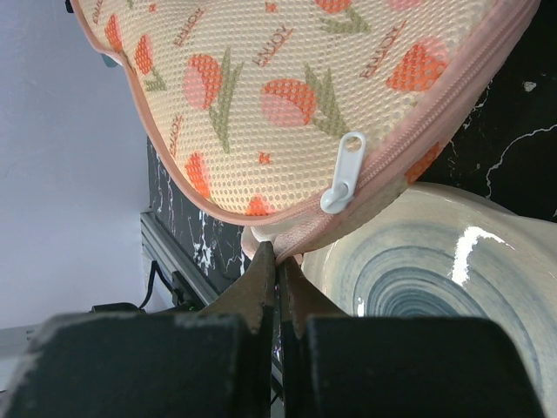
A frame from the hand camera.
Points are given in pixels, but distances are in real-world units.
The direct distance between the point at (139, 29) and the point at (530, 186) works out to 0.206 m.
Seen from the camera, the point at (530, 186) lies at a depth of 0.152 m.
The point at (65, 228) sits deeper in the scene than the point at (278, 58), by 0.510 m.
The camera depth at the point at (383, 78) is 0.112 m.
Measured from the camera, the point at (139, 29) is 0.177 m away.
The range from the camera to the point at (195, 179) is 0.153 m.
